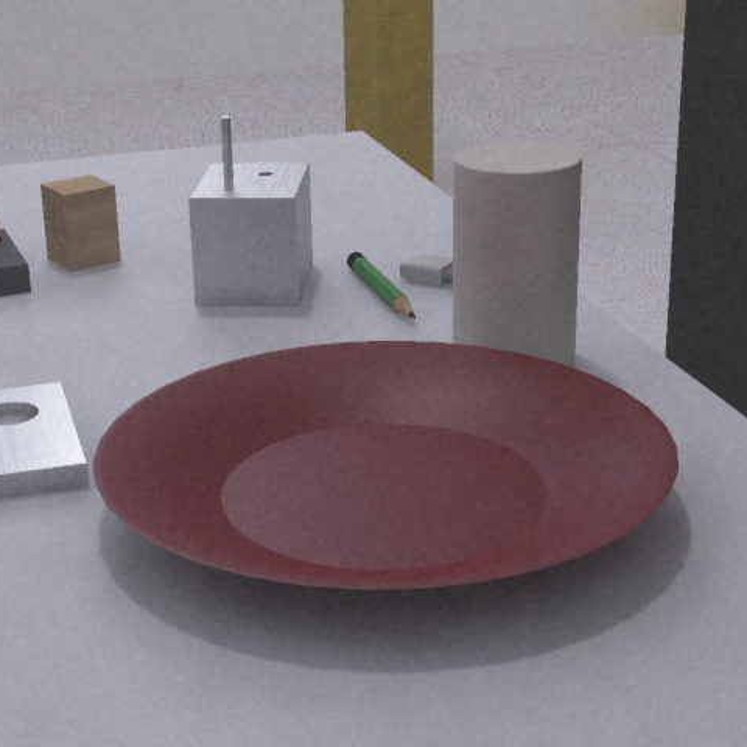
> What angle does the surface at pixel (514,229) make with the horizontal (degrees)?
90
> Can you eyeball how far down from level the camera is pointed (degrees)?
22
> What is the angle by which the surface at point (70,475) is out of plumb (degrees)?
1
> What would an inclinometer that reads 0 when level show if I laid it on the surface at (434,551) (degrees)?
0
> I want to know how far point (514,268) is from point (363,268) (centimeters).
14.6
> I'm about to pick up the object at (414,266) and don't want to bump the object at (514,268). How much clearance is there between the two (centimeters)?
6.5
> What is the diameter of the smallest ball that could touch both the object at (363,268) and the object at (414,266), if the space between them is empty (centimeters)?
1.0
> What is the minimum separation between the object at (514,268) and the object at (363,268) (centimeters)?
3.0
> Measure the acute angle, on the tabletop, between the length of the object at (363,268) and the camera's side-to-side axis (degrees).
72
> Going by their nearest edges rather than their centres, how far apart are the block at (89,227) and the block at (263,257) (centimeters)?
5.1
